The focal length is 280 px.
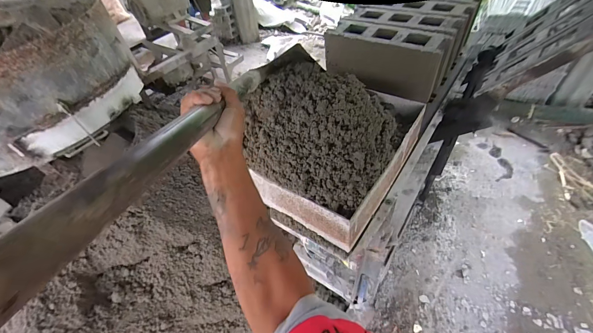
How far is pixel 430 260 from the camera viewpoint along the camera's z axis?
4.677 ft

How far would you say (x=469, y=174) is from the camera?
5.697 feet

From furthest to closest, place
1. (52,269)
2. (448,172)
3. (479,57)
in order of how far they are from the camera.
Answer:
1. (448,172)
2. (479,57)
3. (52,269)

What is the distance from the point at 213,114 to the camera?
348mm

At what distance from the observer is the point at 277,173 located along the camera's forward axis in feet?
2.110

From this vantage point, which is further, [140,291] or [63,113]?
[63,113]

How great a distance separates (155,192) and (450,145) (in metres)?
1.390

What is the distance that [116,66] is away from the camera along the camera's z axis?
5.422 ft

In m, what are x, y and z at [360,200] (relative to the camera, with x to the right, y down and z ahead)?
(0.138, 0.074, 0.597)

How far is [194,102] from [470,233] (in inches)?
63.96

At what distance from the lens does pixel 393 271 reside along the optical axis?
1.406 metres

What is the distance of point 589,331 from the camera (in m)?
1.194

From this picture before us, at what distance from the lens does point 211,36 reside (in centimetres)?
232.9

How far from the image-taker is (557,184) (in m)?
1.639

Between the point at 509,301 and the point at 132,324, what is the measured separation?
1.645 m

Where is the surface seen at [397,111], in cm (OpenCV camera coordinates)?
(30.6, -16.7, 83.7)

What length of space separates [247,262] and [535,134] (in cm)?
237.6

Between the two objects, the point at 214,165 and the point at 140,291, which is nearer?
the point at 214,165

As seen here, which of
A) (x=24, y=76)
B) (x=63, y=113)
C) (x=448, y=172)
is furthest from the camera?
(x=448, y=172)

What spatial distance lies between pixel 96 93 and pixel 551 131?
2.894 meters

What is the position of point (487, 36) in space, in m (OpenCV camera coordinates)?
(1.269, -0.865, 1.837)

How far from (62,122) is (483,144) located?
252.6 centimetres

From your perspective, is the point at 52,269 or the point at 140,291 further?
the point at 140,291
